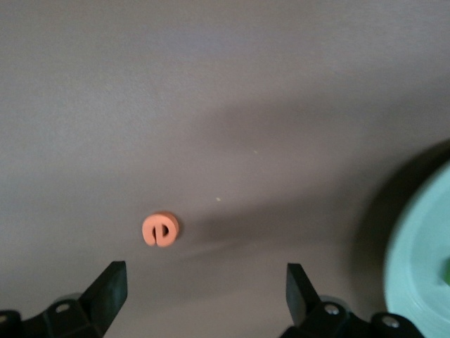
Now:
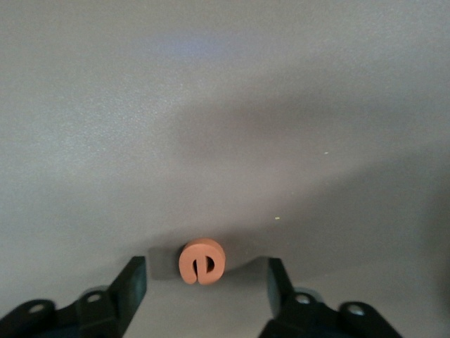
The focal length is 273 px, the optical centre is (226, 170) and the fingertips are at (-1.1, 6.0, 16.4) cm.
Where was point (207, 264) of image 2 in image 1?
[163, 231]
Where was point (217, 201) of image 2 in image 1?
[179, 185]
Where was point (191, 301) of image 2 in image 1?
[152, 258]
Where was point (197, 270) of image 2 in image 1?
[156, 235]
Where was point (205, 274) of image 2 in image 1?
[162, 238]
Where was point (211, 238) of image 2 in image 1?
[168, 211]
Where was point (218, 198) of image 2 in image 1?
[181, 183]
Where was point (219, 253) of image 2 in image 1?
[173, 223]
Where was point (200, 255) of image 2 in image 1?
[158, 224]
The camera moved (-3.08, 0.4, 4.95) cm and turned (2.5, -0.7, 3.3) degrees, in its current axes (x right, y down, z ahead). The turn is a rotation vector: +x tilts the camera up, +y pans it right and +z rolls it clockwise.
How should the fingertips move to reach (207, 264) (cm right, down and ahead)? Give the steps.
Same point in image 1: (163, 231)
Lens distortion: small
Without the rotation = (163, 231) rotated by (-2.5, 0.7, -3.3) degrees = (170, 247)
Disparity in x = 170 - 207 = -37 px
Pixels from centre = 170 - 226 = -56 px
Depth = (focal length * move right - pixels from centre * move ahead) / disparity = (273 * (-3.08) - (-56) * 4.95) / (-37) = (-840.84 - (-277.2)) / (-37) = -563.64 / (-37) = 15.2 cm
Right of the camera = (x - centre x) * depth / focal length = (207 - 226) * 15.2 / 273 = -1.1 cm
Down from the camera = (y - centre y) * depth / focal length = (264 - 170) * 15.2 / 273 = 5.2 cm
From the fingertips = (right, down, depth) - fingertips = (-1.1, 5.2, 15.2) - (-1.1, 6.0, 16.4) = (0.0, -0.8, -1.2) cm
Between the fingers? yes
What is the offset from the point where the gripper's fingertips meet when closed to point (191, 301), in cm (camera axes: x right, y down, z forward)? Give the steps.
Same point in image 1: (152, 258)
Lens distortion: small
Without the rotation = (152, 258) rotated by (-2.5, 0.7, -3.3) degrees = (160, 275)
Disparity in x = 160 - 191 = -31 px
Pixels from centre = 160 - 226 = -66 px
Depth = (focal length * move right - pixels from centre * move ahead) / disparity = (273 * (-3.08) - (-66) * 4.95) / (-31) = (-840.84 - (-326.7)) / (-31) = -514.14 / (-31) = 16.6 cm
Right of the camera = (x - centre x) * depth / focal length = (191 - 226) * 16.6 / 273 = -2.1 cm
Down from the camera = (y - centre y) * depth / focal length = (301 - 170) * 16.6 / 273 = 8.0 cm
From the fingertips = (right, down, depth) - fingertips = (-2.1, 8.0, 16.6) - (-1.1, 6.0, 16.4) = (-1.0, 2.0, 0.2) cm
Between the fingers? no
